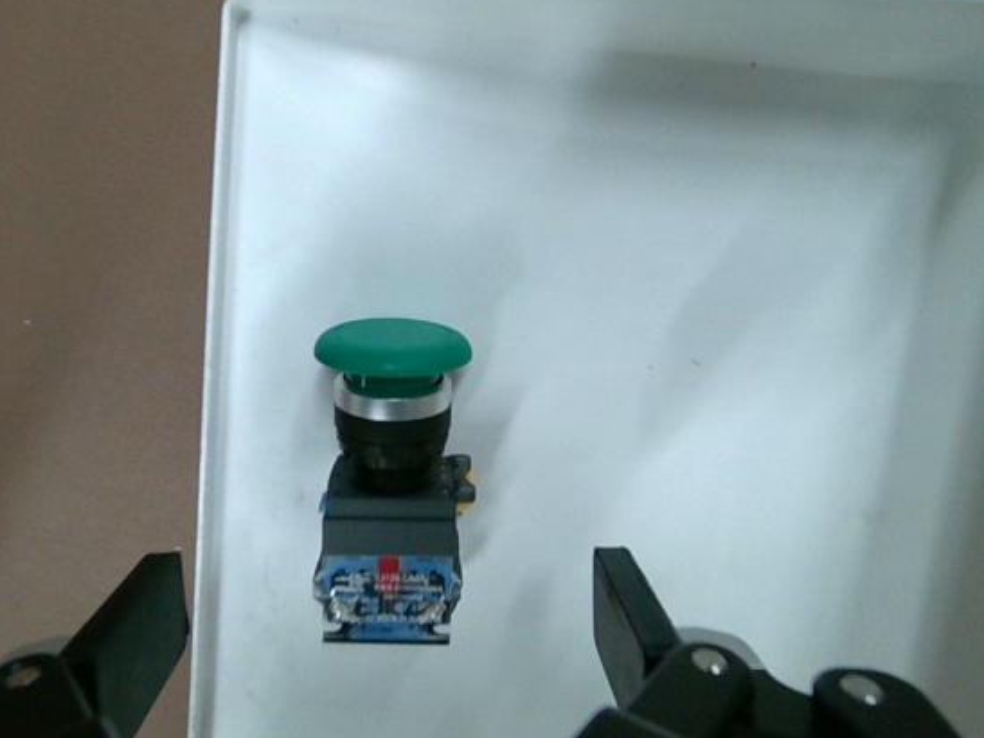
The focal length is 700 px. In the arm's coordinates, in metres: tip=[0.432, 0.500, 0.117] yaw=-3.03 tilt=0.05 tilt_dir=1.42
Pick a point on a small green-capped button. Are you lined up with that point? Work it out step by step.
Small green-capped button: at (389, 476)
Going straight down, the gripper lands at: (389, 554)
Error right in the picture ≈ 0.000 m
Error up in the picture ≈ 0.017 m
Picture right, in the arm's axes = (cos(yaw), sin(yaw)) = (cos(-3.03), sin(-3.03)) = (-0.994, -0.111)
Picture up, in the arm's axes = (-sin(yaw), cos(yaw)) = (0.111, -0.994)
Move = error right × picture right + error up × picture up = 0.000 × (-0.994, -0.111) + 0.017 × (0.111, -0.994) = (0.002, -0.017) m
Goal = tip + move = (0.432, 0.500) + (0.002, -0.017) = (0.434, 0.483) m
Distance to move = √(0.002² + (-0.017)²) = 0.017 m
Lined up (within 0.02 m)? 0.017 < 0.02, so yes
